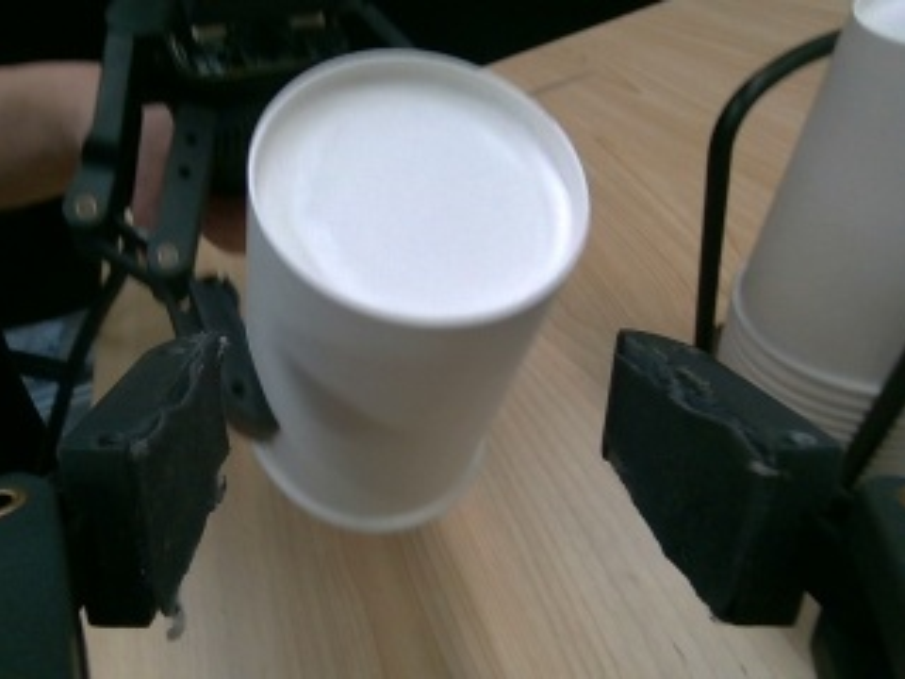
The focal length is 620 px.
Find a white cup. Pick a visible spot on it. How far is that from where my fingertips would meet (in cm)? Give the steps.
Where the fingertips would meet: at (415, 374), depth ≈ 11.2 cm
White cup: at (419, 190), depth ≈ 11.4 cm
Ahead = object depth − fingertip depth = 11.4 − 11.2 = 0.2 cm
Right of the fingertips ≈ 0.1 cm
Down from the fingertips ≈ -3.4 cm
Distance = √(ahead² + right² + down²) = √(0.2² + 0.1² + (-3.4)²) = 3.4 cm
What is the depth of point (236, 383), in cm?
14.9
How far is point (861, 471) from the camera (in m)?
0.177
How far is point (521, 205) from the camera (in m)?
0.115
